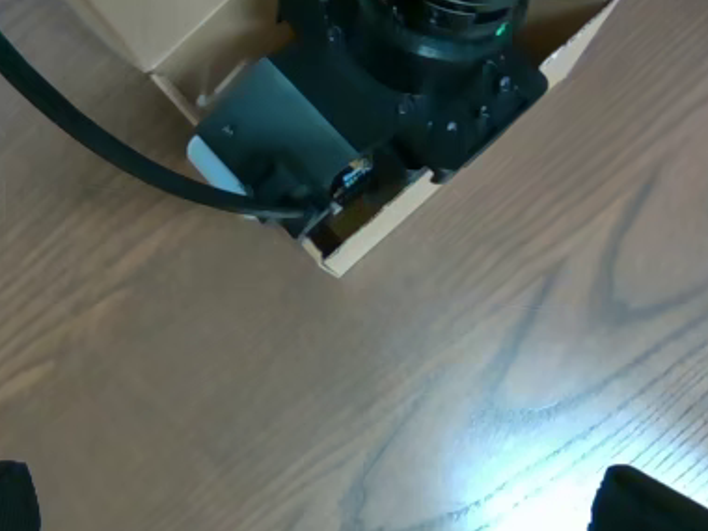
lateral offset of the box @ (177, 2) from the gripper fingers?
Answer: left by 6.8 cm
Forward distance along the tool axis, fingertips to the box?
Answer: roughly 27.7 cm
